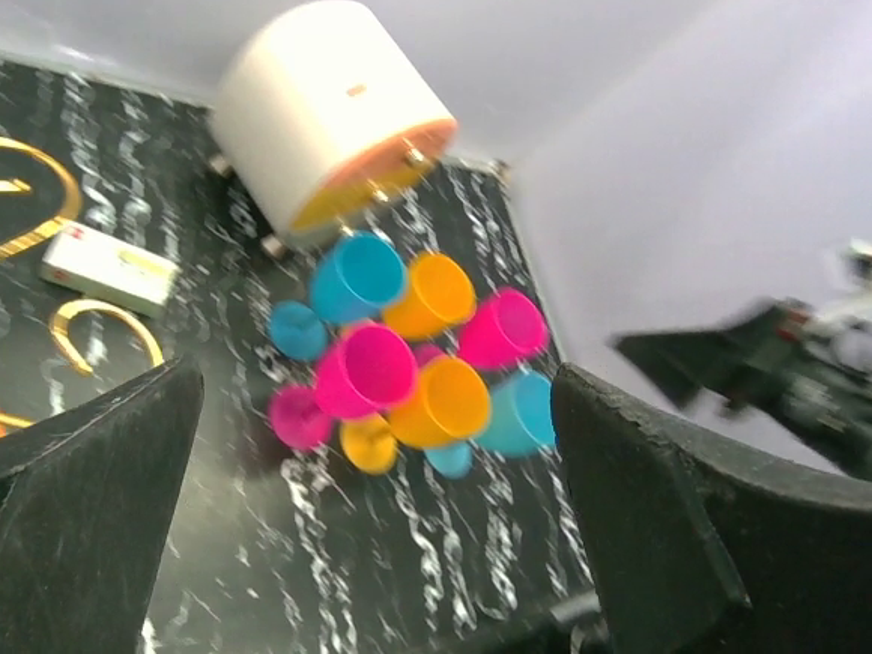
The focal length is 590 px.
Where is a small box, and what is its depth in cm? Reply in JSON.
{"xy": [87, 262], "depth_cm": 56.8}
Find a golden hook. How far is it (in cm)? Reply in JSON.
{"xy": [84, 304], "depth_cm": 58.2}
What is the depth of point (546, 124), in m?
1.06
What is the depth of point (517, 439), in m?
0.63
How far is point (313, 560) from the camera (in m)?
0.60
